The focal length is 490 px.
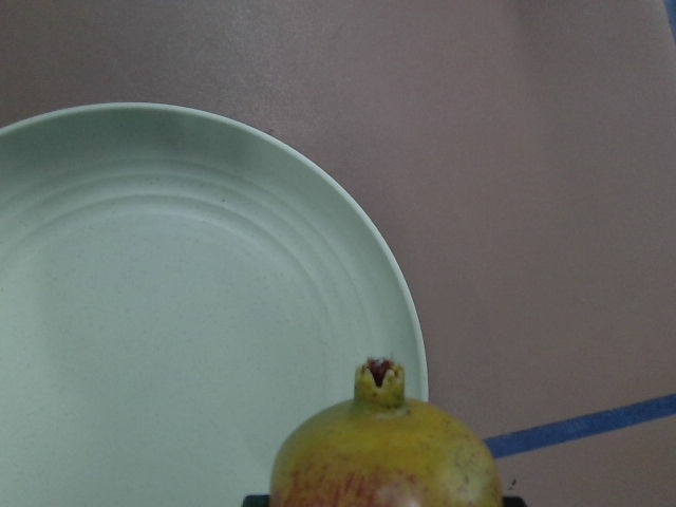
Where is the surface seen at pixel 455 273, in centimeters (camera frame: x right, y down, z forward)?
(5.6, 1.0, 23.7)

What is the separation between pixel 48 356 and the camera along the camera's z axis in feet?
0.65

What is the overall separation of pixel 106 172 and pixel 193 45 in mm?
78

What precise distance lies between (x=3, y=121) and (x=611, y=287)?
0.30 m

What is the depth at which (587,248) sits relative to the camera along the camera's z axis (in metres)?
0.25

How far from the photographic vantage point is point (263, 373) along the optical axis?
20.9cm

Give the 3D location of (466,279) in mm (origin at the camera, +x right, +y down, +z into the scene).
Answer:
(62, 13, 237)

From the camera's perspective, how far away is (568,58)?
0.27 meters

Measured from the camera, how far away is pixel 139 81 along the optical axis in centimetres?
22.8

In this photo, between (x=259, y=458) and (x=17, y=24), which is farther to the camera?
(x=17, y=24)

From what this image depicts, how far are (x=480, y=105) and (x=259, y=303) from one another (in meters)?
0.15

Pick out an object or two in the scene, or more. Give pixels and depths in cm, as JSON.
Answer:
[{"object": "pomegranate", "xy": [385, 465], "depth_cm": 11.9}]

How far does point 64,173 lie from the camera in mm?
201

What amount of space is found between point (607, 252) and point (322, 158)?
15.4cm

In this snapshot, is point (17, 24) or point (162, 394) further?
point (17, 24)

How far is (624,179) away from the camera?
25.9 cm

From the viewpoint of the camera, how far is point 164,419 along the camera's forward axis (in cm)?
20.0
